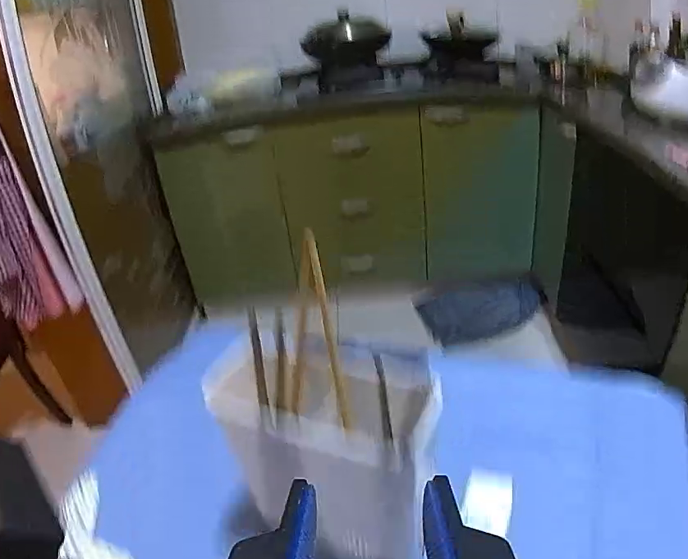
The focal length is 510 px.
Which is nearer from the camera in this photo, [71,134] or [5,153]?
[5,153]

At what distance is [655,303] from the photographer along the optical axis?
952 millimetres

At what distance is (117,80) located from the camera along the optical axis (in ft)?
4.655

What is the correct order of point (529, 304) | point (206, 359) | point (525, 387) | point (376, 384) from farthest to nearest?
point (529, 304) > point (206, 359) > point (525, 387) > point (376, 384)

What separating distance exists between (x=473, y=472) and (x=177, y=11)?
2083 millimetres

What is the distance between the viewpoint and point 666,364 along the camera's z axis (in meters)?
0.913

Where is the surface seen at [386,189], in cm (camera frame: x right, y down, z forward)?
(13.9, -30.6, 168.6)

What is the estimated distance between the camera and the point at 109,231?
1327 millimetres

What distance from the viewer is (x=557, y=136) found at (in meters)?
1.423

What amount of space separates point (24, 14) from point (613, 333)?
1.674 m

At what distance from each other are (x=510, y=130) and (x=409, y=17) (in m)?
0.708

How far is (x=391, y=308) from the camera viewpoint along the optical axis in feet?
6.294

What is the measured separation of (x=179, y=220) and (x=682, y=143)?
1571mm

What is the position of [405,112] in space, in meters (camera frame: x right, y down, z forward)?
(0.189, -0.537, 1.541)

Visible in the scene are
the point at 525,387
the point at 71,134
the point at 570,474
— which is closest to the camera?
the point at 570,474

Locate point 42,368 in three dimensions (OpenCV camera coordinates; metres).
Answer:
(-1.064, 0.267, 1.534)

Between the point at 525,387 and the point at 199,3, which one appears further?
the point at 199,3

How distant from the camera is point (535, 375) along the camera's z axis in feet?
1.663

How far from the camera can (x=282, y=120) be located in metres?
1.553

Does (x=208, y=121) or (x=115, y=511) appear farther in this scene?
(x=208, y=121)

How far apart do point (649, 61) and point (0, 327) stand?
2.057m

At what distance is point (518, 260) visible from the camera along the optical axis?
6.047 feet

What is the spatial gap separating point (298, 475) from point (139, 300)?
1.300 meters
